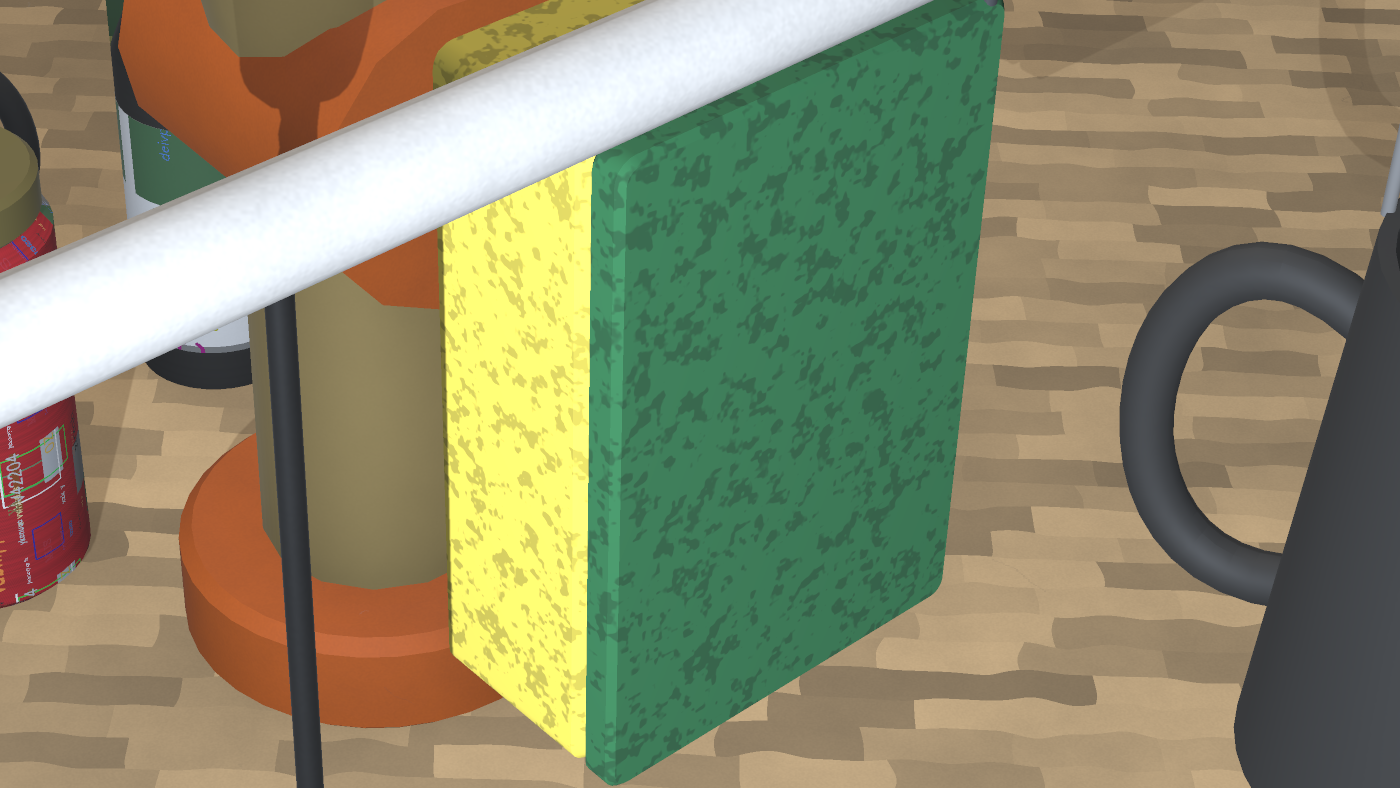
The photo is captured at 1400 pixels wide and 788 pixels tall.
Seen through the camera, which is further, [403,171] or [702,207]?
[702,207]

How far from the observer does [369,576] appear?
808 mm

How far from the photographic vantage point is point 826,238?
35.5 cm

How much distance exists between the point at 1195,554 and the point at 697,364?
194 mm

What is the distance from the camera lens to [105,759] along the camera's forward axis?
31.56 inches

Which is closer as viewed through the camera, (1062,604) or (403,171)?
(403,171)

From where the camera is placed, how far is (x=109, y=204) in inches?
40.50

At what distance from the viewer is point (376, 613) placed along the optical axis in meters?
0.803

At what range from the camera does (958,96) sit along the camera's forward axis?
36.0 centimetres

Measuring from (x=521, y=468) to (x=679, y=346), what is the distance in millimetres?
33

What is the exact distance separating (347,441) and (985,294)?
0.303 meters

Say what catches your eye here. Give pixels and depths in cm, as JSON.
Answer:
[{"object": "sponge", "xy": [712, 383], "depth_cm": 35.3}]

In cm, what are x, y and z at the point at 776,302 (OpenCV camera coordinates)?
(1.0, -1.1, 35.4)

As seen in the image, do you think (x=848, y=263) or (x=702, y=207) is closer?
(x=702, y=207)

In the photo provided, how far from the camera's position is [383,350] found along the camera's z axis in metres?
0.762

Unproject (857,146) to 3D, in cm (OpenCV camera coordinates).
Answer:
(2.0, -3.1, 35.0)

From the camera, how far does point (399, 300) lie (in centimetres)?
72.9

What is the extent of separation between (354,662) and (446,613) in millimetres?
30
